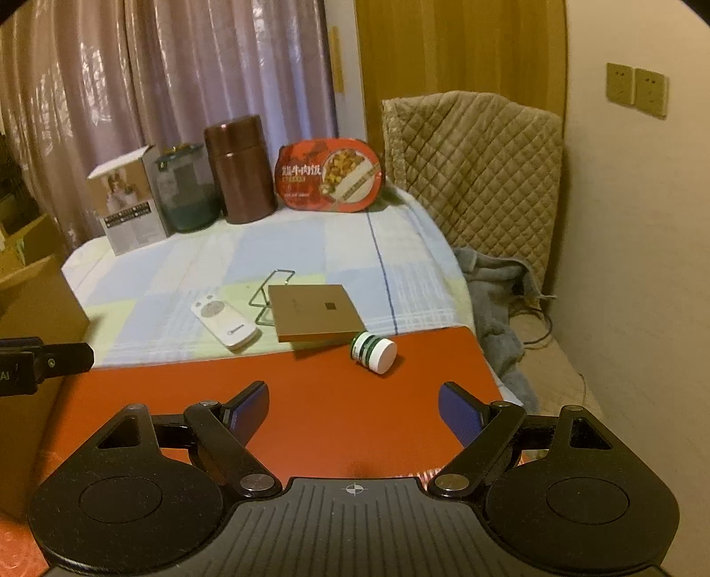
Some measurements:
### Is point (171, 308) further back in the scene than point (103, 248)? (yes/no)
No.

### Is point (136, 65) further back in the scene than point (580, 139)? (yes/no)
Yes.

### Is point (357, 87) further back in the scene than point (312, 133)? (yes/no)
No.

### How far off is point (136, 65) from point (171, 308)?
52.4 inches.

